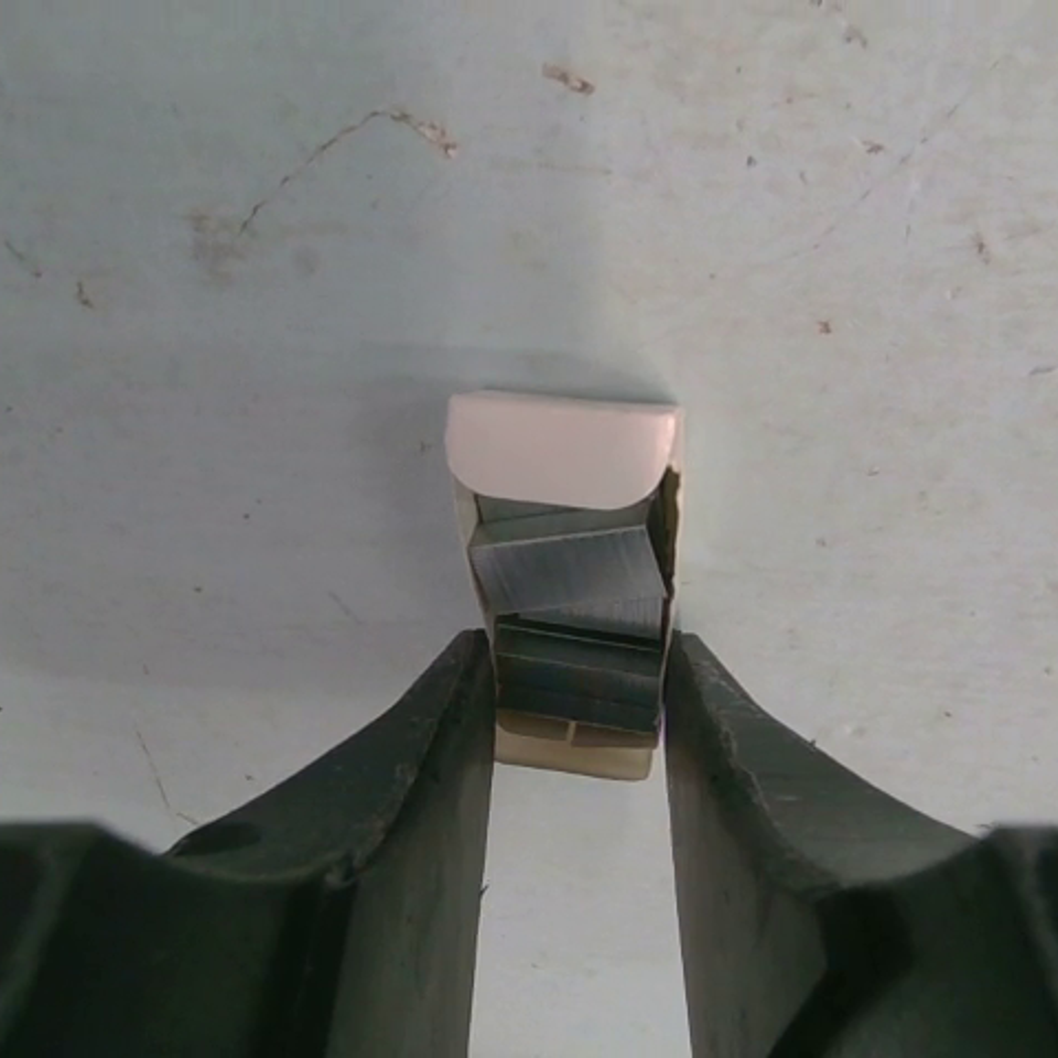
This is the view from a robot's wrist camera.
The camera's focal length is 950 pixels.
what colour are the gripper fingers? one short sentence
The gripper fingers are dark grey to black.
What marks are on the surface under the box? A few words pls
brownish specks and thin scratches
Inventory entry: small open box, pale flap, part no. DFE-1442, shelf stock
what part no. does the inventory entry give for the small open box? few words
DFE-1442
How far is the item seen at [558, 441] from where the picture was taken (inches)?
Maybe 4.5 inches.
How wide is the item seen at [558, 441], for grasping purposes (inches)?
1.2 inches
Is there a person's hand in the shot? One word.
No
